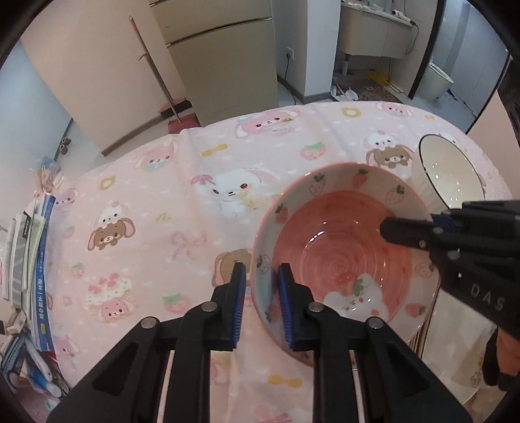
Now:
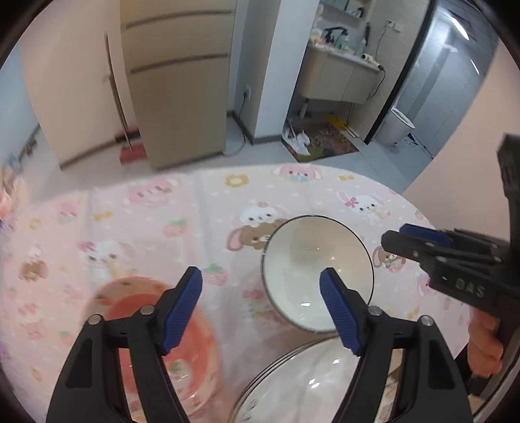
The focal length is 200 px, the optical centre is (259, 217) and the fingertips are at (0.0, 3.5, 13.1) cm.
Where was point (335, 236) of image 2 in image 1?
[448, 153]
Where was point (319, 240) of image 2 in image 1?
[439, 157]
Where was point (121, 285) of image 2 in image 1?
[313, 180]
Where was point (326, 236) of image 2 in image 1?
[443, 153]
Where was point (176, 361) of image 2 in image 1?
[359, 278]
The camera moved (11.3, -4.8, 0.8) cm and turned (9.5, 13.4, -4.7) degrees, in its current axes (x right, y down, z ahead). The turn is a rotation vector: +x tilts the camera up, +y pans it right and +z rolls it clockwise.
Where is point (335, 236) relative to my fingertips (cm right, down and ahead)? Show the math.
Same point in image 1: (448, 153)
Lens distortion: too large to triangulate
Estimated depth ~ 19.4 cm
Right of the camera ~ 7.9 cm
Down from the camera ~ 1.9 cm
From the fingertips = (right, down, depth) - fingertips = (7.9, 1.9, 19.4) - (0.0, 3.5, 13.1) = (7.9, -1.6, 6.3) cm
Would closing now pinch that exact spot? no
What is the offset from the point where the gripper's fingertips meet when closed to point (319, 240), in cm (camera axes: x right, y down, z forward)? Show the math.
Same point in image 1: (439, 157)
Lens distortion: too large to triangulate
Estimated depth ~ 20.0 cm
Right of the camera ~ 6.3 cm
Down from the camera ~ 2.4 cm
From the fingertips = (right, down, depth) - fingertips = (6.3, 2.4, 20.0) - (0.0, 3.5, 13.1) = (6.3, -1.1, 6.9) cm
Would closing now pinch that exact spot? no
